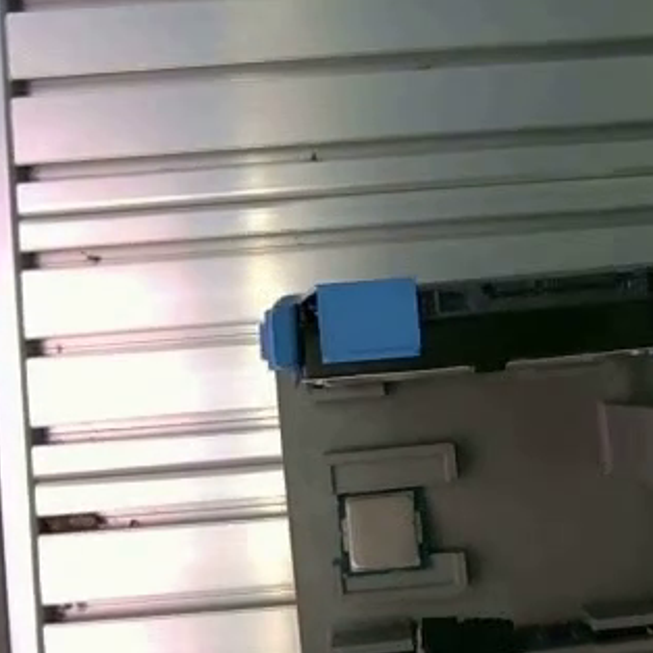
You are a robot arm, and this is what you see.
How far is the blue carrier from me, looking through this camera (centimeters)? Around 21.6 cm.
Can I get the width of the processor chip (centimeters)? Close to 3.4 cm.
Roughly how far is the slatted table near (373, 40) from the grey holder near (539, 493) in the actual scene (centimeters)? About 22.1 cm, straight-line.
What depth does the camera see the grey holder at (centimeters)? It's roughly 36.7 cm from the lens.
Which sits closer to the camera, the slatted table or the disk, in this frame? I'd say the disk.
